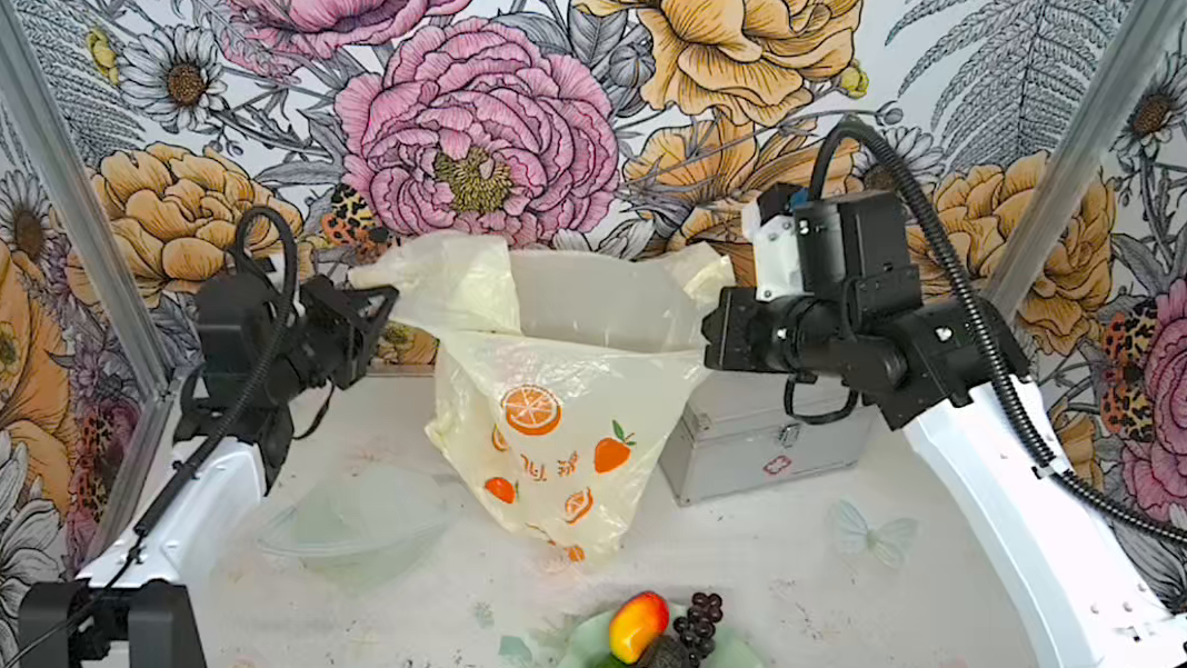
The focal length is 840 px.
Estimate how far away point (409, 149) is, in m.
1.029
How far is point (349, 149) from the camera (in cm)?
102.2
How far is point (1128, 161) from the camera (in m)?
0.951
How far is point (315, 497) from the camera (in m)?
1.087
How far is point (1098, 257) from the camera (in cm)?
100.2
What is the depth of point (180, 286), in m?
1.178
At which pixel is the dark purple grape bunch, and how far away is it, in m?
(696, 629), 0.903 m
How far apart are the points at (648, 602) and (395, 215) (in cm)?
58.6
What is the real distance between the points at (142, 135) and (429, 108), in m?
0.344
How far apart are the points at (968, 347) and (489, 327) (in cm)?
46.3
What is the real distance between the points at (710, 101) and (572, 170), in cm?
18.0
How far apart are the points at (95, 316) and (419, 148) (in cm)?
49.5
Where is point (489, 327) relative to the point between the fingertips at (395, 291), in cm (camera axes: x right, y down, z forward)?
9.7, 3.8, -1.2
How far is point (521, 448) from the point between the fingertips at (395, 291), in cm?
20.8
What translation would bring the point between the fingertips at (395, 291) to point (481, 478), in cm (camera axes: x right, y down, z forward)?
8.6, 19.2, 4.3
